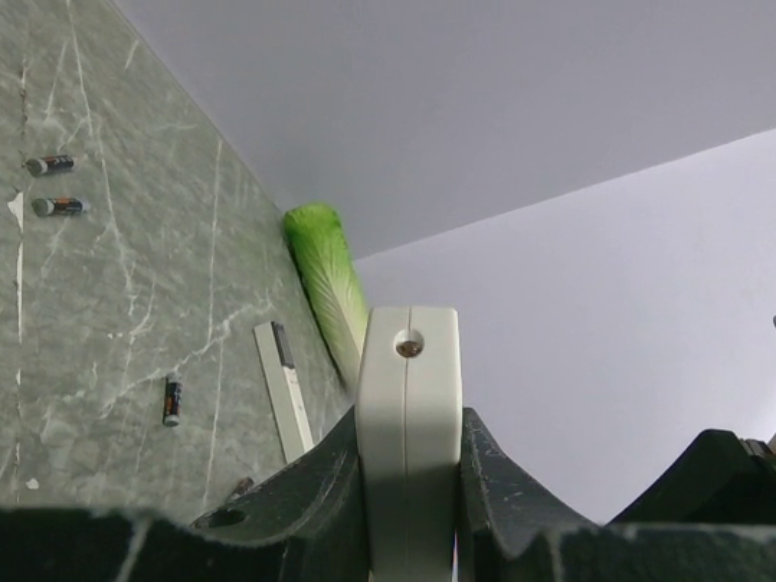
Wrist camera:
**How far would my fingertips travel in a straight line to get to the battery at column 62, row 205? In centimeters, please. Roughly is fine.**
33 cm

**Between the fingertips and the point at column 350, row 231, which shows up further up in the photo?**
the point at column 350, row 231

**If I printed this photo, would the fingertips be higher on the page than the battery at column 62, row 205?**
no

